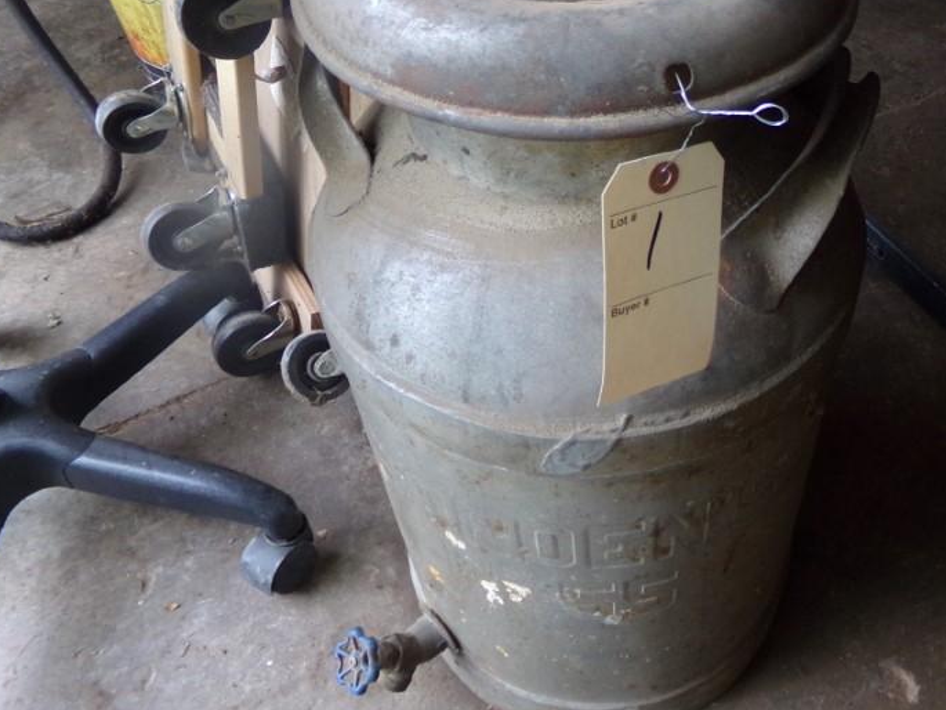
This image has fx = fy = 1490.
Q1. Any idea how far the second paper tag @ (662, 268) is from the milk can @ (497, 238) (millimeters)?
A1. That's roughly 115 millimeters.

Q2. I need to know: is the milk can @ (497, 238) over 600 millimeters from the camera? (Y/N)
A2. Y

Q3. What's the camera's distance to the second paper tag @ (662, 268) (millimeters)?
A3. 717 millimeters from the camera.

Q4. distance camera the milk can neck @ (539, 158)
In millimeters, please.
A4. 777 millimeters from the camera.

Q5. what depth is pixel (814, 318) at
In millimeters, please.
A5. Its depth is about 835 millimeters.

